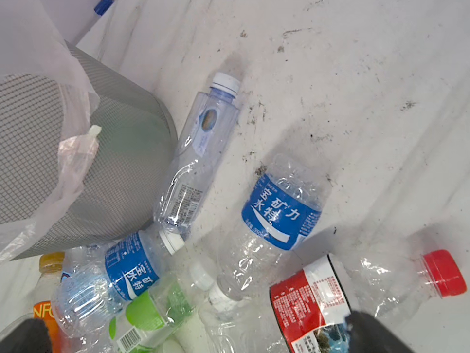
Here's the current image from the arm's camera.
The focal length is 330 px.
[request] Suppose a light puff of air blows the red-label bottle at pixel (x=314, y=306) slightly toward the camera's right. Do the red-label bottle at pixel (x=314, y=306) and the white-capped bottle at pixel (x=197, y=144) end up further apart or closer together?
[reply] Further apart.
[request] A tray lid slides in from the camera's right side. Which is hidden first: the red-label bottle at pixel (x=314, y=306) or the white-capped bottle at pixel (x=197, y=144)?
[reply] The red-label bottle.
